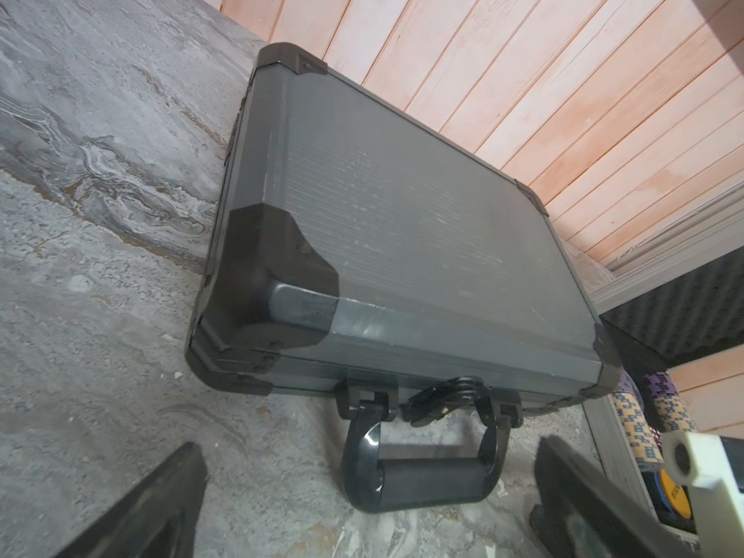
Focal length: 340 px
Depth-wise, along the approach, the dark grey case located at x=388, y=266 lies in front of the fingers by 0.094 metres.
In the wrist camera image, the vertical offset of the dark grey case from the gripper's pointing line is 0.007 metres up.
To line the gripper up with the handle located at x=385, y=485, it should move 0.008 metres right and 0.103 metres down.
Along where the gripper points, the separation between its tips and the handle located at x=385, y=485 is 0.055 metres.
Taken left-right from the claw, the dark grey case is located 0.009 metres right.
